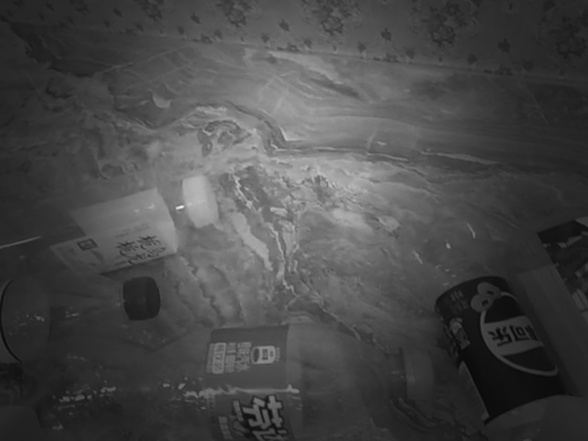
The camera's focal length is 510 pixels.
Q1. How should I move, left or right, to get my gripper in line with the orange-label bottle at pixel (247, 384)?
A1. left

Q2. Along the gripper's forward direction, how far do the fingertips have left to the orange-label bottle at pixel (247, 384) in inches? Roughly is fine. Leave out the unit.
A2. 6

